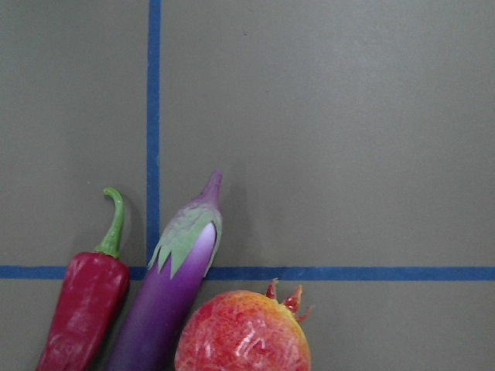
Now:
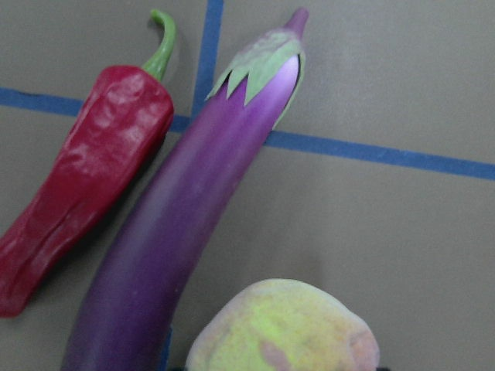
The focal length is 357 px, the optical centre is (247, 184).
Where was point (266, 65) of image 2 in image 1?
[184, 241]
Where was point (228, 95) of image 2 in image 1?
[159, 271]
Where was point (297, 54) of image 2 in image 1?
[211, 221]
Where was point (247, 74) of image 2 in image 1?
[170, 252]
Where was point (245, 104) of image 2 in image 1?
[171, 278]
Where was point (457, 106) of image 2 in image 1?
[363, 220]
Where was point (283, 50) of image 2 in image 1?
[196, 225]
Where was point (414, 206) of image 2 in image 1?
[332, 313]
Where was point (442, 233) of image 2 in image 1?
[357, 333]
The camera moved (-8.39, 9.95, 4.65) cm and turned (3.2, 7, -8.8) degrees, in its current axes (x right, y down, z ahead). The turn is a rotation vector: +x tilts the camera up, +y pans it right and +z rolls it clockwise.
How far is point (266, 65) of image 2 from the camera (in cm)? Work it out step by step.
Same point in image 1: (184, 241)
Lens distortion: small
With the camera's turn undone = (184, 241) rotated by (-3.2, -7, 8.8) degrees = (127, 250)
Parallax in y = 250 - 65 = 185 px
Pixels from centre = 250 - 184 = 66 px
Depth = (focal length * move down - pixels from centre * move ahead) / parallax = (357 * 9.95 - 66 * 4.65) / 185 = (3552.15 - 306.9) / 185 = 3245.25 / 185 = 17.5 cm
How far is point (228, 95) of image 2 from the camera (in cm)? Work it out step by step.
Same point in image 1: (159, 271)
Lens distortion: small
With the camera's turn undone = (159, 271) rotated by (-3.2, -7, 8.8) degrees = (95, 278)
Parallax in y = 278 - 95 = 183 px
Pixels from centre = 278 - 184 = 94 px
Depth = (focal length * move down - pixels from centre * move ahead) / parallax = (357 * 9.95 - 94 * 4.65) / 183 = (3552.15 - 437.1) / 183 = 3115.05 / 183 = 17.0 cm
